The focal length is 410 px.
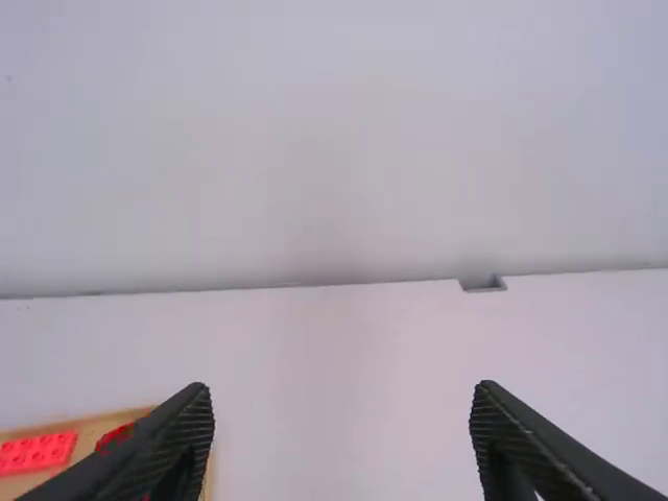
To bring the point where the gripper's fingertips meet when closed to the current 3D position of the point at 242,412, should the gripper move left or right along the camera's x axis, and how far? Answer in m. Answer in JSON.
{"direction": "left", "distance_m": 0.107}

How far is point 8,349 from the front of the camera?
19.45 inches

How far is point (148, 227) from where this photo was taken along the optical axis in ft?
1.781

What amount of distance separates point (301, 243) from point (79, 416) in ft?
1.061

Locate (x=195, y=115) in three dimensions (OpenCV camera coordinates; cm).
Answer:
(-16.9, -15.9, 46.5)

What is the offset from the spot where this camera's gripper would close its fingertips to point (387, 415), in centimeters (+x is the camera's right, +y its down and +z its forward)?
(4.7, 13.6, 33.4)

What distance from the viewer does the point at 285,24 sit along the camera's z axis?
1.378ft

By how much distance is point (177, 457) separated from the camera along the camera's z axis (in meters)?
0.073

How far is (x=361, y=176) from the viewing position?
0.527 metres

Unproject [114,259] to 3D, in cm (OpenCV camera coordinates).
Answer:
(-32.1, 0.7, 56.8)

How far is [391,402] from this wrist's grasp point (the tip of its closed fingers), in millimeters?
373

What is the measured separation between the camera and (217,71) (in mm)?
440

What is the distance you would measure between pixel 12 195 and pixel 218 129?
277 mm

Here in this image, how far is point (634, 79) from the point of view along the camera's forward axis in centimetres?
48.3

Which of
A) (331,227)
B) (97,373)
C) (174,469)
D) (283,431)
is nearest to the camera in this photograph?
(174,469)

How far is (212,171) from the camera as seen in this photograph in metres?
0.506

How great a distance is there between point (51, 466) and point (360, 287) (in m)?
0.396

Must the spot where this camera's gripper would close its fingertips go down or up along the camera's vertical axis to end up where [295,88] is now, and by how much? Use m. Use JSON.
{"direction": "up", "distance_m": 0.222}

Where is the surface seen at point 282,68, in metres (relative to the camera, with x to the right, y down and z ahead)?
(-0.066, -0.204, 0.444)

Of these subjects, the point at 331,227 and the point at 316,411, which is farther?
the point at 331,227

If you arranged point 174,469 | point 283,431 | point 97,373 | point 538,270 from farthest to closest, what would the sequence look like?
point 538,270 > point 97,373 > point 283,431 > point 174,469

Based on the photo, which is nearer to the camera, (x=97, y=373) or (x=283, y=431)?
(x=283, y=431)

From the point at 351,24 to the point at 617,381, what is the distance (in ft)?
1.627

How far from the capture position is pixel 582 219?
0.594m

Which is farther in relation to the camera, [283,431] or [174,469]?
[283,431]

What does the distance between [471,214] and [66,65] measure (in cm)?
51.5

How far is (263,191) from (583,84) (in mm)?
411
